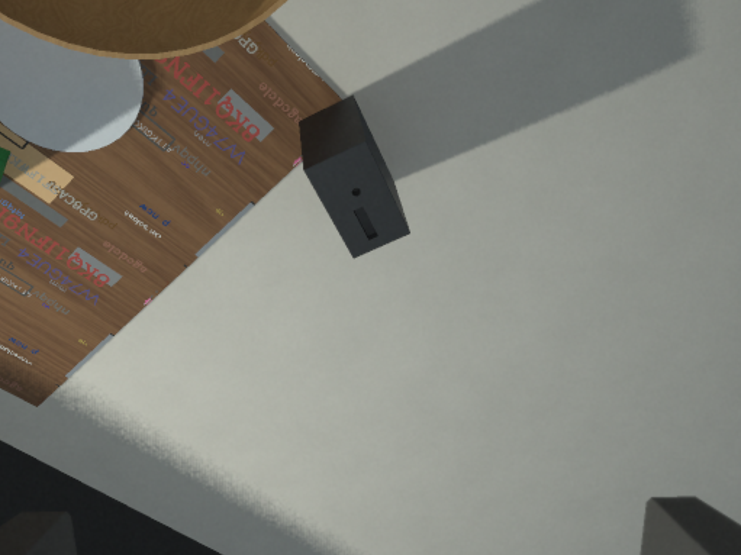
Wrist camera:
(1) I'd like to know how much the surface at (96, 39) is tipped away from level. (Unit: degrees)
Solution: 78
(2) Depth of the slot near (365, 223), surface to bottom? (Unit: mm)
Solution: 6
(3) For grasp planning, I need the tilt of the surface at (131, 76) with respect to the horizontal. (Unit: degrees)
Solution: 0
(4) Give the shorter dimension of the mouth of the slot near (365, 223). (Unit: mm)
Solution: 7
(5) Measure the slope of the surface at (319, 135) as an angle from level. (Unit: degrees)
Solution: 90
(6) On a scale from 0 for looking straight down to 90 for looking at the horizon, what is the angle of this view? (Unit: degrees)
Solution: 35
